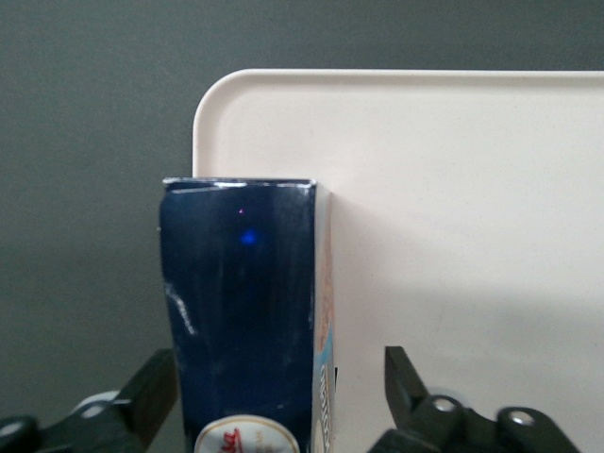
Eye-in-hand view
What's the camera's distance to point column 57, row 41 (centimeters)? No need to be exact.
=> I'd estimate 22 centimeters.
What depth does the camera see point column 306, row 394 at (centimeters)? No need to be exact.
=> Somewhere near 11 centimeters.
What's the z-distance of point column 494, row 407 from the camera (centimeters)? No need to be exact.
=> About 21 centimeters.
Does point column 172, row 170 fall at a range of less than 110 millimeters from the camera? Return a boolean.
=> false
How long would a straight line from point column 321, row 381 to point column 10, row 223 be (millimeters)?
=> About 224 millimeters apart.
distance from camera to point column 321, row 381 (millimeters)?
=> Looks like 134 millimeters.
